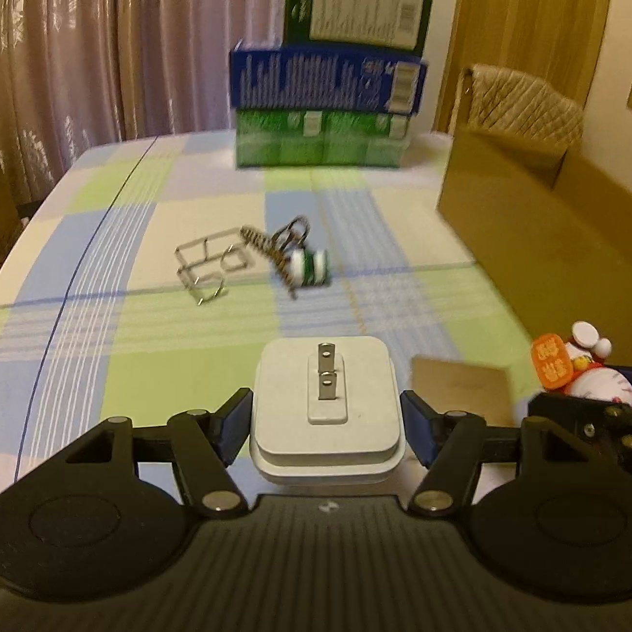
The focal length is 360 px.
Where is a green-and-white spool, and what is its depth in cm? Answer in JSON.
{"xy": [308, 266], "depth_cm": 32.9}
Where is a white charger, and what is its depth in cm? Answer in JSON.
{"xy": [327, 411], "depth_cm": 13.1}
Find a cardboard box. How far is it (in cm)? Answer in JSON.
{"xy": [565, 242], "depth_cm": 25.2}
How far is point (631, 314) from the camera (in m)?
0.193
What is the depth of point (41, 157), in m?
1.136
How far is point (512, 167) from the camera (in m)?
0.298
